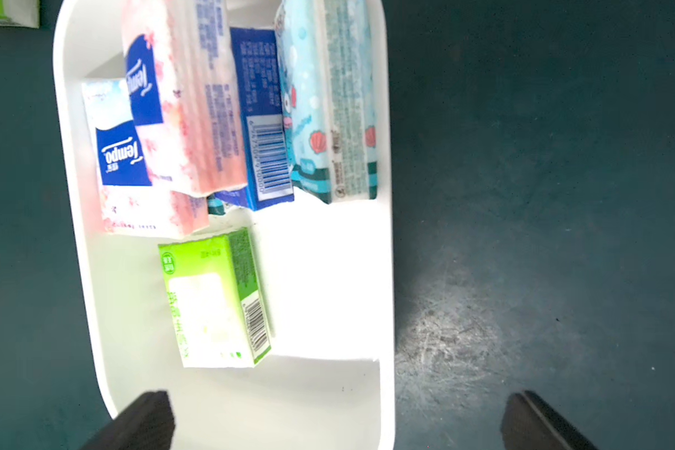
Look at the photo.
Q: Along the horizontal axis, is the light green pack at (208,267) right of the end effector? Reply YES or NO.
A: NO
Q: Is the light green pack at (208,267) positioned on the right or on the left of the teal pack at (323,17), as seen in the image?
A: left
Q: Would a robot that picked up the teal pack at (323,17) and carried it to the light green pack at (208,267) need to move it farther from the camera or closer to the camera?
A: farther
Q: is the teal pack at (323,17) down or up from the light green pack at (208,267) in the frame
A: up
